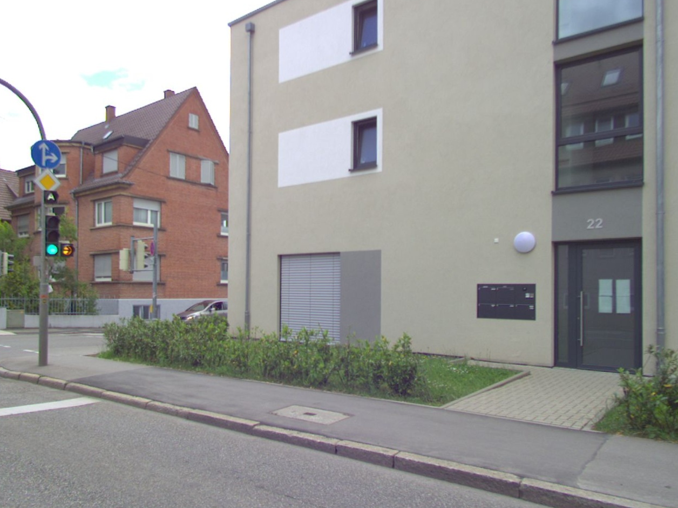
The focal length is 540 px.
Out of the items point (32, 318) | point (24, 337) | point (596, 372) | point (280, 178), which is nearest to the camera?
point (596, 372)

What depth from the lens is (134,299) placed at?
1052 inches

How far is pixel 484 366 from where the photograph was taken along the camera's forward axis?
9.64m

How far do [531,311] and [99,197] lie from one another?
76.4ft

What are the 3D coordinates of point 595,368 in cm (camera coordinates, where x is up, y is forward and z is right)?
(-206, 1045, 462)

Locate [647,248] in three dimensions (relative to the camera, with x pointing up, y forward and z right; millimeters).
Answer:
(72, 10184, 5305)

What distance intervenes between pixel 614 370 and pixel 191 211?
24.4 metres

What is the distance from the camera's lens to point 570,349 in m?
10.9

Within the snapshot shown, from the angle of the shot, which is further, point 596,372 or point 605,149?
point 605,149

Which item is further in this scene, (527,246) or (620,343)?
(527,246)

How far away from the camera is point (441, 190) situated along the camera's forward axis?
12320mm

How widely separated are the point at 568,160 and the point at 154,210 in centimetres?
2178

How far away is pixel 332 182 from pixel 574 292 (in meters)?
6.08

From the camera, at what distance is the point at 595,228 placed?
10.6m

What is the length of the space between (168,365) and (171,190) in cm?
2061

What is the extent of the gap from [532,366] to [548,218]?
2.81 m

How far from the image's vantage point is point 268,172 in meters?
15.2

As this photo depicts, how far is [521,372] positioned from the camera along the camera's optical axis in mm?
9258

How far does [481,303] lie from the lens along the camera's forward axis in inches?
460

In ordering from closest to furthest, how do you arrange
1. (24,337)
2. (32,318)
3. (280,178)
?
1. (280,178)
2. (24,337)
3. (32,318)

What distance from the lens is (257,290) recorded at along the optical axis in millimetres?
15244

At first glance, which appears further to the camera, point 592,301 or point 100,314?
point 100,314

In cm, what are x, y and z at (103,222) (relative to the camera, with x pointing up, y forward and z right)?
(165, 2741, -1255)
